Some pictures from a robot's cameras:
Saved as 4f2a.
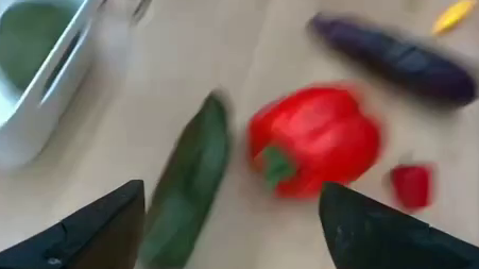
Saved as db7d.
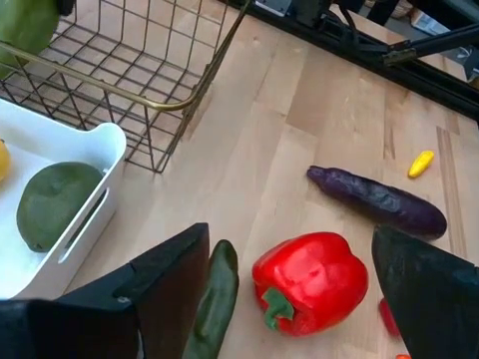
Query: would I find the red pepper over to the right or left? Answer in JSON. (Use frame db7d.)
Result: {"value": "right"}
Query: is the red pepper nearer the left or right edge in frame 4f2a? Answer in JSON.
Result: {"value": "right"}
